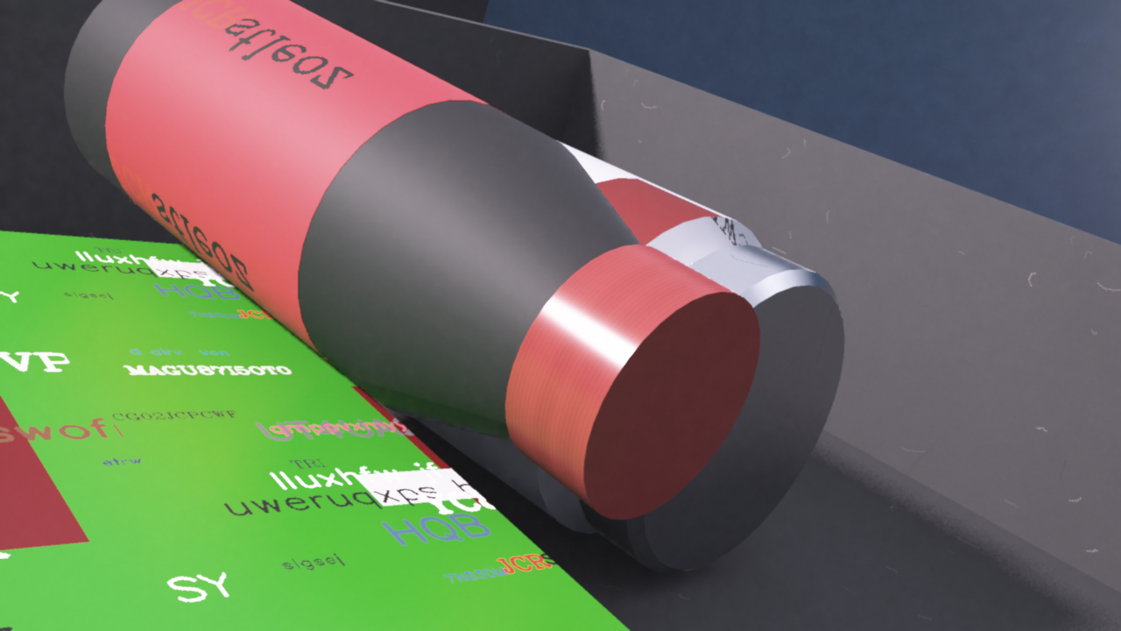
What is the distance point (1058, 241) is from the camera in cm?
27.3

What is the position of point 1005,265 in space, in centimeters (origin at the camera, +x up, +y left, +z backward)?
(1.2, -10.7, -28.2)

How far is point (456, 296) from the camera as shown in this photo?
0.136 m

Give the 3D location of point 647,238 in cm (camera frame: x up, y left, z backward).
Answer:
(1.2, -1.4, -19.1)

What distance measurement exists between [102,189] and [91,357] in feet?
0.457

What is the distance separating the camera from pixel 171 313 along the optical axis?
16.3 centimetres

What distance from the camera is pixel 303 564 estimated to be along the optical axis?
113 mm

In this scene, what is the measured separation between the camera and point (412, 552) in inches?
4.76

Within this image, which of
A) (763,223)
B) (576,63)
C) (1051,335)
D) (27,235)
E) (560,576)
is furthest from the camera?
(576,63)

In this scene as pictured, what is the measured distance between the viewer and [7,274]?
6.23 inches

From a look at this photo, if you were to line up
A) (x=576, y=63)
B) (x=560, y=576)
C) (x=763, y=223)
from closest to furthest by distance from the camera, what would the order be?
(x=560, y=576)
(x=763, y=223)
(x=576, y=63)

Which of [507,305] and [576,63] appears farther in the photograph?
[576,63]

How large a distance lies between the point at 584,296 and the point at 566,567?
3.31 inches

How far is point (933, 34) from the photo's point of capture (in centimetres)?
353.2

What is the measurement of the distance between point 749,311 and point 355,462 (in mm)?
49

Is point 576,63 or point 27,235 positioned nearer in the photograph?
point 27,235

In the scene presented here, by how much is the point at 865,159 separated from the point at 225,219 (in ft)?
0.635

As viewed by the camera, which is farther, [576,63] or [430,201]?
[576,63]

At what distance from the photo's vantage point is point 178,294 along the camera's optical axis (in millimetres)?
170

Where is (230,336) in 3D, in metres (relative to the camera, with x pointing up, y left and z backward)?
(-0.003, 0.045, -0.161)

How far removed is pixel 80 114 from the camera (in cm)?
18.6

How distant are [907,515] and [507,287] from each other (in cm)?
17.0
